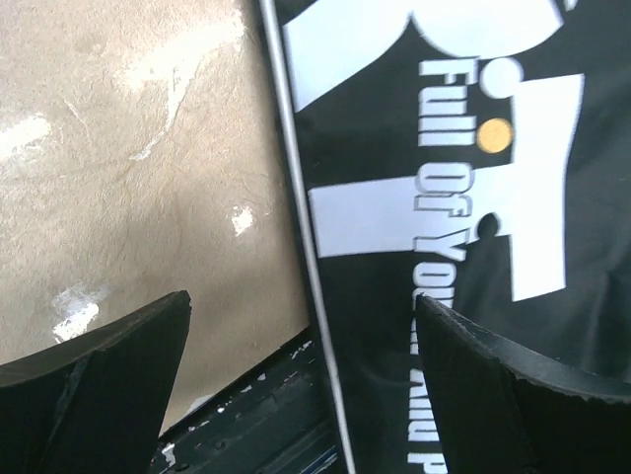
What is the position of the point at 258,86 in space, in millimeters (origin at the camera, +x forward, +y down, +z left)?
(156, -63, 26)

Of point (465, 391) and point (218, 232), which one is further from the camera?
point (218, 232)

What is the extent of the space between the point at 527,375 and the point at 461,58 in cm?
12.6

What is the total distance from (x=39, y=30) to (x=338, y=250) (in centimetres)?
13.2

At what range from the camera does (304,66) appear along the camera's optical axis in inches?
5.88

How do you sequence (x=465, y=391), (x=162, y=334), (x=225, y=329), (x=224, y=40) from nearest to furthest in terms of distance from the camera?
1. (x=465, y=391)
2. (x=162, y=334)
3. (x=224, y=40)
4. (x=225, y=329)

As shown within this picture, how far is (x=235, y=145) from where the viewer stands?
0.518 feet

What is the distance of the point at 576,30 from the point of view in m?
0.15

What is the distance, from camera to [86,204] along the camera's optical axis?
5.65 inches

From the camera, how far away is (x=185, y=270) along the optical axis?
0.16m

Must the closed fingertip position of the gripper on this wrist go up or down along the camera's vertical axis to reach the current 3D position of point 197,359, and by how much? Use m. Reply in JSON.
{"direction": "down", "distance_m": 0.029}

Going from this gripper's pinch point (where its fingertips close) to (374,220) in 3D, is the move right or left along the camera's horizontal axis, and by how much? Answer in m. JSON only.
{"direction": "right", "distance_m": 0.030}

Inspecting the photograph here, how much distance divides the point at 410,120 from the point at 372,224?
0.04 m

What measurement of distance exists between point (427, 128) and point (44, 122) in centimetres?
14.2

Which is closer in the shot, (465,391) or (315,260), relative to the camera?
(465,391)

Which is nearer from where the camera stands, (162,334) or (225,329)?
(162,334)

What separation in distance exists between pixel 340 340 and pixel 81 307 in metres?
0.11

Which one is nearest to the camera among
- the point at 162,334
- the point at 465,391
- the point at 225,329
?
the point at 465,391

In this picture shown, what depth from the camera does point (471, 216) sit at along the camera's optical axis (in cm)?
16.5

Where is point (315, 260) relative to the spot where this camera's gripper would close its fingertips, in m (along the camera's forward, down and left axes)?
(0.018, -0.016, -0.006)

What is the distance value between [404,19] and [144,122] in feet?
0.35

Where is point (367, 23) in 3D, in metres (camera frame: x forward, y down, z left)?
(0.148, -0.084, -0.018)

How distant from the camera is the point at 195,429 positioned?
0.17 m

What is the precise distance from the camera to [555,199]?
169mm

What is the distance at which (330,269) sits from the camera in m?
0.17

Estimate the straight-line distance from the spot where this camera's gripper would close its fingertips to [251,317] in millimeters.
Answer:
37

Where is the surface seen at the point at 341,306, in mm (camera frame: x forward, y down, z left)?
(170, 29, -9)
